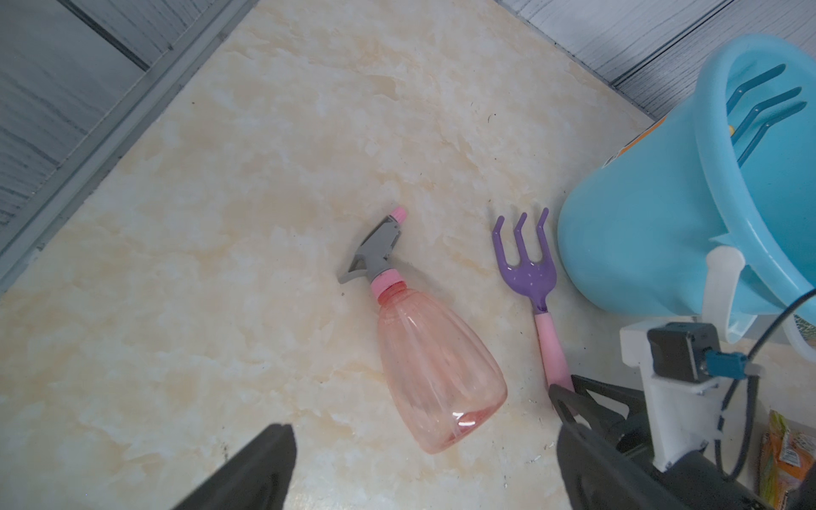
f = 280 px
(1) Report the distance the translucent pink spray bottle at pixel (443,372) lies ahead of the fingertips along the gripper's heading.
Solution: 88 mm
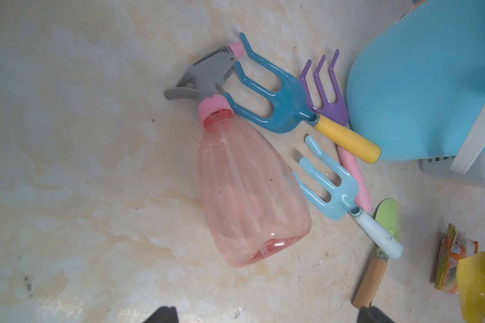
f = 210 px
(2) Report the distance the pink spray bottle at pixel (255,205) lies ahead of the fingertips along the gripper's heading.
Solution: 68 mm
